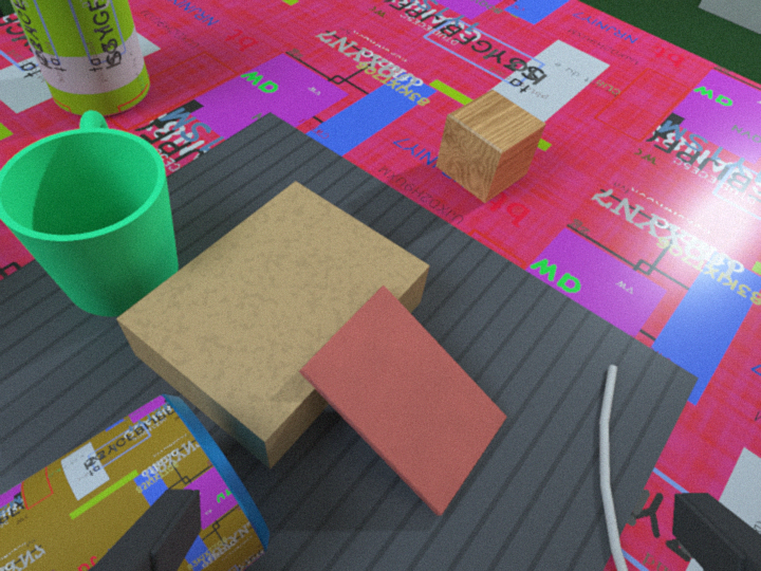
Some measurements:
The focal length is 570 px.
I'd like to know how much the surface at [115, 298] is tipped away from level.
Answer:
84 deg
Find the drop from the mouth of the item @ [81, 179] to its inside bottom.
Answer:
0.068 m
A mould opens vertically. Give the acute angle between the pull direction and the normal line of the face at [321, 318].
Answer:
0 deg
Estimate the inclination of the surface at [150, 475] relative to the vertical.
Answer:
88 deg
